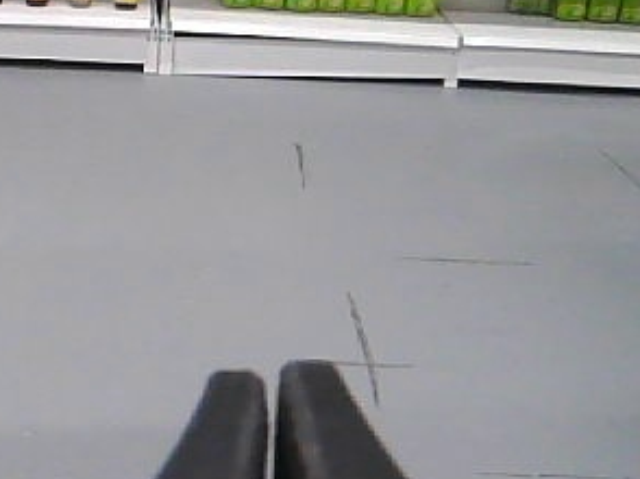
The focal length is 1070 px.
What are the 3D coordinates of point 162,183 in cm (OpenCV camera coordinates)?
(-36.8, -12.8, 248.3)

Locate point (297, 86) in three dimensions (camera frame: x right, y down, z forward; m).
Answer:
(-0.069, -0.462, 3.215)

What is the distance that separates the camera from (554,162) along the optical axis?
285.3cm

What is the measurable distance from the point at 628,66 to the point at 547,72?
25.5cm

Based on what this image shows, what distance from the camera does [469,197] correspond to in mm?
2597

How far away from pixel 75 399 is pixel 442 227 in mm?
1015

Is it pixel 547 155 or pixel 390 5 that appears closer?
pixel 547 155

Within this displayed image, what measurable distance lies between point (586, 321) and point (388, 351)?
428 millimetres

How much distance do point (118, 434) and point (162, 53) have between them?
177.6 cm

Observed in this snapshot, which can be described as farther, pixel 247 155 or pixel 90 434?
pixel 247 155

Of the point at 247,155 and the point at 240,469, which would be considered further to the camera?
the point at 247,155

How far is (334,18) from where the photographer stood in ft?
11.10

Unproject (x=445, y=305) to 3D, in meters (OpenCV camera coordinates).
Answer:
(0.240, 0.128, 2.102)

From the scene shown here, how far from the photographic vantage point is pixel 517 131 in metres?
3.04

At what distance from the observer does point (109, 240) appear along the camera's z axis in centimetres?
220.5

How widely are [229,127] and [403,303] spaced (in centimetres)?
95.9

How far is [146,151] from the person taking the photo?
2653mm

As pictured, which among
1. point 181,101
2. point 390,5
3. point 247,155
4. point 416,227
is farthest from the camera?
point 390,5

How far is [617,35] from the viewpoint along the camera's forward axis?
349.9 cm

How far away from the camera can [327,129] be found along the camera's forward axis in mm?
2909

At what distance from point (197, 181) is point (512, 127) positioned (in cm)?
102.4

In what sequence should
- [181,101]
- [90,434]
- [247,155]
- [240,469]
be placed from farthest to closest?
1. [181,101]
2. [247,155]
3. [90,434]
4. [240,469]

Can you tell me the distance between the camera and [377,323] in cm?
201.5
